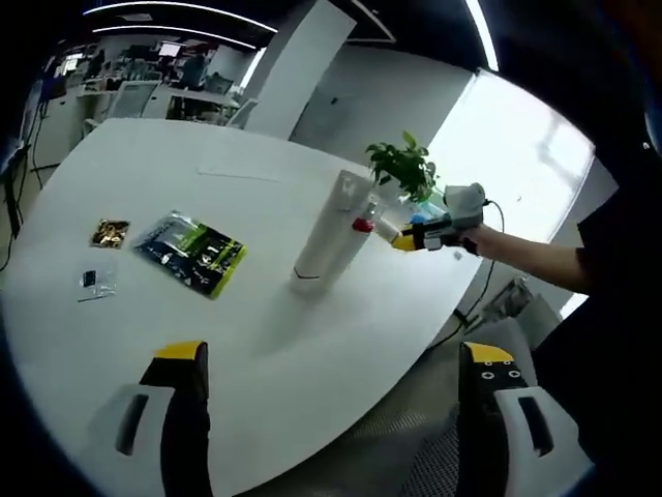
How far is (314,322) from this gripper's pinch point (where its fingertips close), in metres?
0.174

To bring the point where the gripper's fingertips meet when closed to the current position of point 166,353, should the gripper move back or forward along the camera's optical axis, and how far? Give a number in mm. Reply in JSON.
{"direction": "back", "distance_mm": 55}

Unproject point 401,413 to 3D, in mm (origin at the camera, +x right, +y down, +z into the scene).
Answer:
(87, 216, 218)

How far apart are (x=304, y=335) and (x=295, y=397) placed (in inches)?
3.36

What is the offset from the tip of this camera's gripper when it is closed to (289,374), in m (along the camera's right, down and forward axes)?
(-0.048, 0.088, 0.086)

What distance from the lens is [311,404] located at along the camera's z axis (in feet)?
0.629

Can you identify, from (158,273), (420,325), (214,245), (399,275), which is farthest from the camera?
(399,275)

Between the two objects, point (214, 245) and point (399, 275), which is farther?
point (399, 275)

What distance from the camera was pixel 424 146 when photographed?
2268 mm

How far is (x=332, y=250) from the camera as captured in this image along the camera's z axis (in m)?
0.287

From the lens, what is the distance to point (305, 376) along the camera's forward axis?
0.218 m

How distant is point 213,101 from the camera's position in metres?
1.610

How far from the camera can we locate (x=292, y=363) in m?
0.223

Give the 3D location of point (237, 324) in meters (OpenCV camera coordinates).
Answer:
(-0.115, 0.089, 0.228)

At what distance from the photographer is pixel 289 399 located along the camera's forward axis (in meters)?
0.186

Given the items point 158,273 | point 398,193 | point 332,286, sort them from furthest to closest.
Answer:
point 398,193
point 332,286
point 158,273

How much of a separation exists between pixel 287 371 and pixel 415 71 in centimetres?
332.9

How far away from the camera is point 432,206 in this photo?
157.3 centimetres

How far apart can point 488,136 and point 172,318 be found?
2.785 meters

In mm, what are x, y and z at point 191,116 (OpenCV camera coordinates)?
(-2305, -2121, 2478)

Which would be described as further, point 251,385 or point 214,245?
point 214,245

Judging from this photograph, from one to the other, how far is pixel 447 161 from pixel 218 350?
2.646 m

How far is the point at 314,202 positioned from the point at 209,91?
3.704 meters

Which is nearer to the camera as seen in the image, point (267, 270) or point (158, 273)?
point (158, 273)

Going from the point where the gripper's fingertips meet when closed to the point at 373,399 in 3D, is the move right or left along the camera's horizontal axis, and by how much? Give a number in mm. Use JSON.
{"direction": "right", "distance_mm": 51}

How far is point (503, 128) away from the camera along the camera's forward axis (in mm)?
1609

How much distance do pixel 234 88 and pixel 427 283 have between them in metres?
5.962
